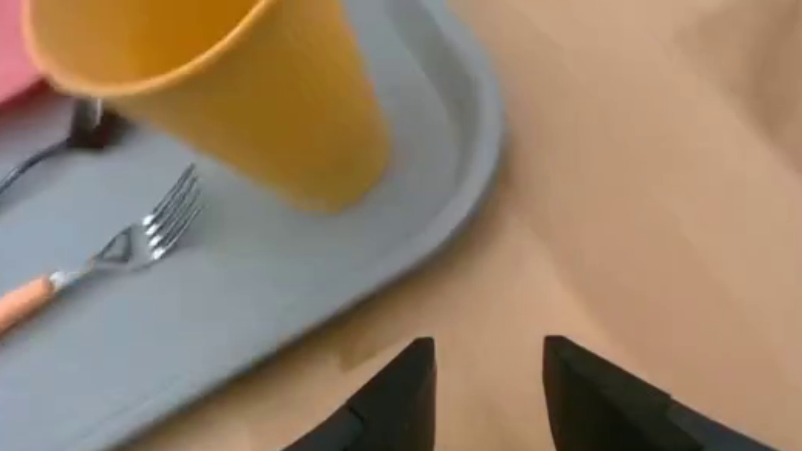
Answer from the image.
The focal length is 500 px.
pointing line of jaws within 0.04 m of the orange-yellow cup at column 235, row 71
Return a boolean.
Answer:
False
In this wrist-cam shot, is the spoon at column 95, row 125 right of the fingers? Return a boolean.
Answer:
False
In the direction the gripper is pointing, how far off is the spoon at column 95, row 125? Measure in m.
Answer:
0.163 m.
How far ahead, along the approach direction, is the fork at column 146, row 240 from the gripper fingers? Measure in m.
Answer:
0.126 m.
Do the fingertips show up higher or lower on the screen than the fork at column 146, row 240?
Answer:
Lower.
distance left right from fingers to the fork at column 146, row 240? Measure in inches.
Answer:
5.9 in left.
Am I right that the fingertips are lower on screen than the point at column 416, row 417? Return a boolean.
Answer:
False.
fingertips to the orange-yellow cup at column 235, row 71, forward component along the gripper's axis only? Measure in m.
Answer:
0.035 m.
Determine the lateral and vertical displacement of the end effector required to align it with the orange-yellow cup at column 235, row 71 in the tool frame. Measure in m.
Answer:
0.062 m left, 0.060 m up.
